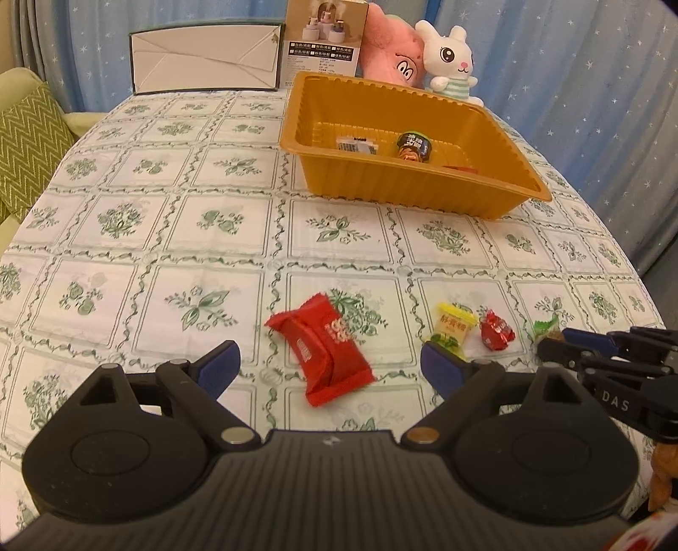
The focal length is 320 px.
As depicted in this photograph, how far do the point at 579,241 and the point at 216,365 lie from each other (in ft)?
1.436

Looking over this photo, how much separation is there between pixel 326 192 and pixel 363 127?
168mm

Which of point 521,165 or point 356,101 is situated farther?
point 356,101

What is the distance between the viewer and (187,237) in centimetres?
23.3

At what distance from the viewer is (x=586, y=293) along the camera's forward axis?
261 millimetres

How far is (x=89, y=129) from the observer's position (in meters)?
0.747

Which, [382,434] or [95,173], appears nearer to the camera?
[382,434]

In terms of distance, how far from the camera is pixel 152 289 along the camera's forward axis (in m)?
0.197

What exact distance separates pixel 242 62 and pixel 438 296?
0.463 metres

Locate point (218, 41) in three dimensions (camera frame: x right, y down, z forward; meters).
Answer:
(-0.181, -0.363, 0.388)

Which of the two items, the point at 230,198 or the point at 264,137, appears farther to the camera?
the point at 264,137

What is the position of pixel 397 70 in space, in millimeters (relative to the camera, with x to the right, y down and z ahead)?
(115, -342, 463)

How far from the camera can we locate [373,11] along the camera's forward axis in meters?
0.399

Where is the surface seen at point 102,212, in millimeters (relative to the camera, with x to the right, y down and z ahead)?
(-213, -51, 236)

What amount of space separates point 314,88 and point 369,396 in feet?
1.160

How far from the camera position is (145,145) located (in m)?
0.310

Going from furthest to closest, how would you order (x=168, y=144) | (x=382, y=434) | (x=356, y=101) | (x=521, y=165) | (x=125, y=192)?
(x=356, y=101), (x=168, y=144), (x=521, y=165), (x=125, y=192), (x=382, y=434)

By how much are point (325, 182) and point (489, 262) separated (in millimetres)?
166

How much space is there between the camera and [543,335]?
19.7cm

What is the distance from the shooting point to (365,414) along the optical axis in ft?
0.547

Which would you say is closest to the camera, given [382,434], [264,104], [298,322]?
[382,434]

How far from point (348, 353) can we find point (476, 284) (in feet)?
0.459

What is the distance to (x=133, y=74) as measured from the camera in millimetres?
392
